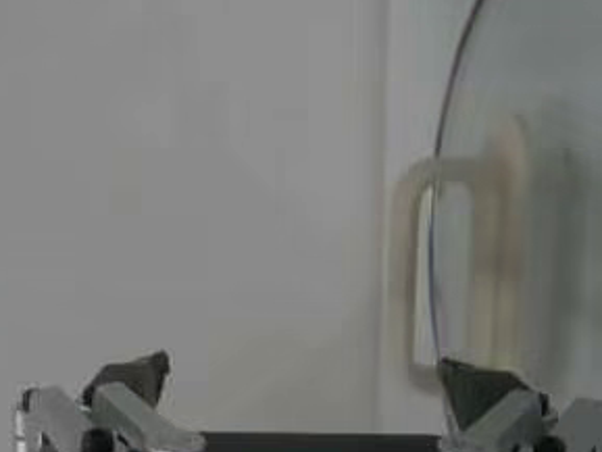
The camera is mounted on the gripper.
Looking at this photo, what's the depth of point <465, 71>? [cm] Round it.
Roughly 34 centimeters.
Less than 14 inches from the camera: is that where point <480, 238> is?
Yep
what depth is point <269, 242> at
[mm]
Depth: 514 millimeters.
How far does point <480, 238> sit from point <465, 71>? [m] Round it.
Approximately 0.13 meters.
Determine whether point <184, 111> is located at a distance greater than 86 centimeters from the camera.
Nope
